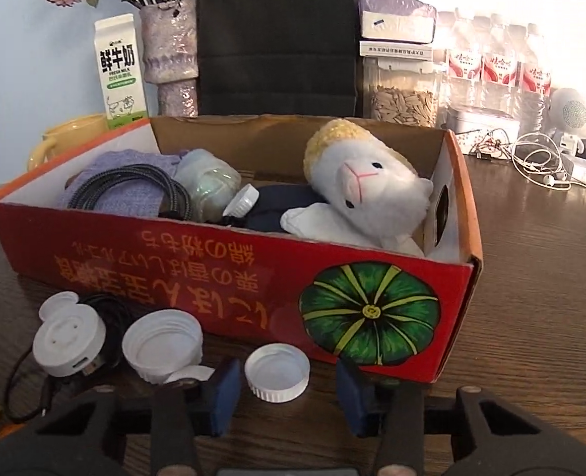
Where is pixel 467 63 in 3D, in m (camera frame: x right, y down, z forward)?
(0.271, -0.280, 0.497)

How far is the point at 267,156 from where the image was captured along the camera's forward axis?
37.9 cm

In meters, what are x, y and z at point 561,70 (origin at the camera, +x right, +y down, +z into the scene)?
(0.458, -0.303, 0.476)

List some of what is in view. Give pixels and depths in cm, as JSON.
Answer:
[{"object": "counter", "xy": [565, 317], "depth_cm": 19.5}, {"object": "round white charger", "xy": [69, 337], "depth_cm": 15.1}, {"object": "larger white cap", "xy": [162, 342], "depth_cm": 17.0}, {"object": "white bottle cap", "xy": [278, 372], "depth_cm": 16.1}, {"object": "red cardboard box", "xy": [238, 286], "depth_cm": 16.5}, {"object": "plush sheep", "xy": [369, 191], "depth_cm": 20.1}]

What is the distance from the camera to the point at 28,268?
0.773 ft

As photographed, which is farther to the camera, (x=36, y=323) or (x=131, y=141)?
(x=131, y=141)

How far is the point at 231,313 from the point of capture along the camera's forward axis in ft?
0.580

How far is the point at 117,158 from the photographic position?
0.300 metres

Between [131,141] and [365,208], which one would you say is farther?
[131,141]

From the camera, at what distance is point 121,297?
205 mm

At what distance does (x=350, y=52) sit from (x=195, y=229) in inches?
17.29

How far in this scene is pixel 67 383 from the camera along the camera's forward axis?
0.154 metres

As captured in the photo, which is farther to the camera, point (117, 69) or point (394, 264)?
point (117, 69)

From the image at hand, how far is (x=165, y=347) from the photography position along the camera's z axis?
16.8 cm

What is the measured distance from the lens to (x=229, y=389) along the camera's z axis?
0.343ft

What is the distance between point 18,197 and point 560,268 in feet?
1.446

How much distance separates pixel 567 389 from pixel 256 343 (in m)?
0.171

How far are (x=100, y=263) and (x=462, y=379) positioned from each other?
0.204 m
